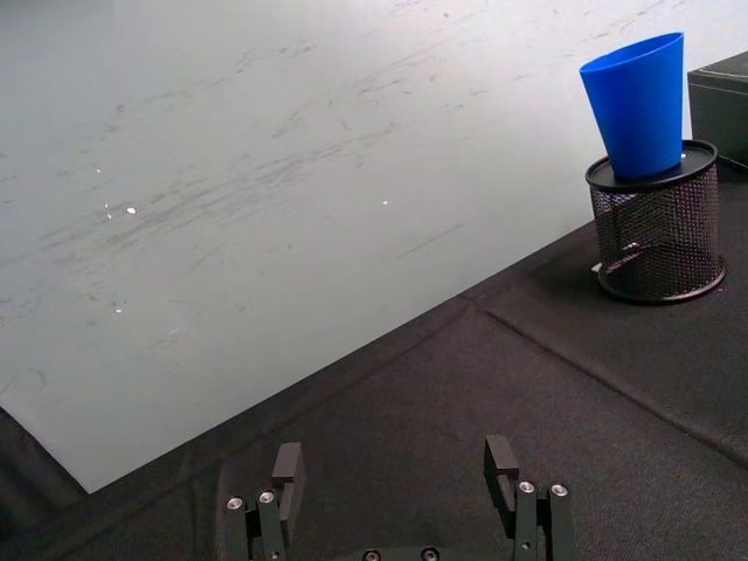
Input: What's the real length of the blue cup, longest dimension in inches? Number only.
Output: 3.8
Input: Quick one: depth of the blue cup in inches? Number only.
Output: 11.7
